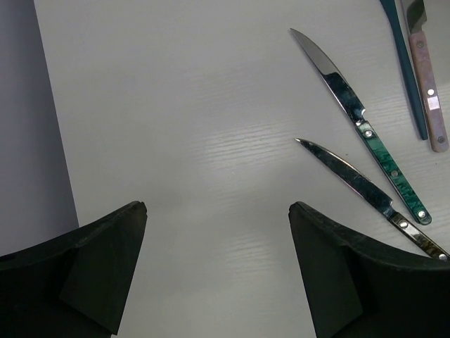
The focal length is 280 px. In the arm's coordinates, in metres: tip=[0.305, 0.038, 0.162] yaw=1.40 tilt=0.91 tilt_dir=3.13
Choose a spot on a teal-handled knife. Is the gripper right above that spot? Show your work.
Teal-handled knife: pixel (342, 91)
Where the gripper would land: (250, 188)
Gap right in the image ~ 0.095 m
Gap up in the image ~ 0.098 m
Image right, in the arm's axes = (cos(yaw), sin(yaw)) = (cos(1.40), sin(1.40)) = (0.170, 0.985)
Image up, in the arm's axes = (-sin(yaw), cos(yaw)) = (-0.985, 0.170)
Move = gap right * image right + gap up * image up = 0.095 * (0.170, 0.985) + 0.098 * (-0.985, 0.170) = (-0.080, 0.110) m
Target = tip + move = (0.305, 0.038) + (-0.080, 0.110) = (0.225, 0.148) m
Distance to move = sqrt((-0.080)**2 + 0.110**2) = 0.136 m
Lined up (within 0.02 m)? 0.136 >= 0.02, so no
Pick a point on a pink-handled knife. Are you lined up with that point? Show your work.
Pink-handled knife: pixel (415, 12)
Where the gripper would land: (250, 188)
Gap right in the image ~ 0.161 m
Gap up in the image ~ 0.168 m
Image right, in the arm's axes = (cos(yaw), sin(yaw)) = (cos(1.40), sin(1.40)) = (0.170, 0.985)
Image up, in the arm's axes = (-sin(yaw), cos(yaw)) = (-0.985, 0.170)
Move = gap right * image right + gap up * image up = 0.161 * (0.170, 0.985) + 0.168 * (-0.985, 0.170) = (-0.138, 0.187) m
Target = tip + move = (0.305, 0.038) + (-0.138, 0.187) = (0.167, 0.225) m
Distance to move = sqrt((-0.138)**2 + 0.187**2) = 0.232 m
Lined up (within 0.02 m)? 0.232 >= 0.02, so no
